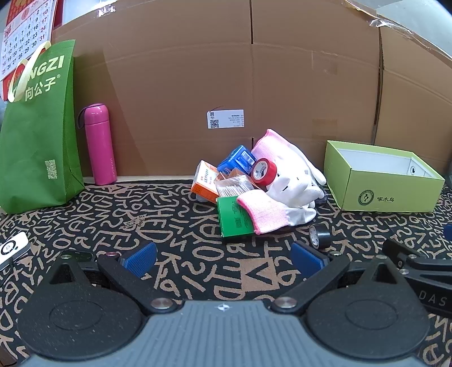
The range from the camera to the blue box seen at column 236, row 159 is 402 millimeters.
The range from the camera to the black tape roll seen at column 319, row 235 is 267 millimeters.
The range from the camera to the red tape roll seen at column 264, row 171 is 382 millimeters.
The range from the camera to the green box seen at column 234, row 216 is 306 millimeters.
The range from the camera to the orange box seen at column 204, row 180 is 390 millimeters.
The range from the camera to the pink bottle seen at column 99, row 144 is 429 millimeters.
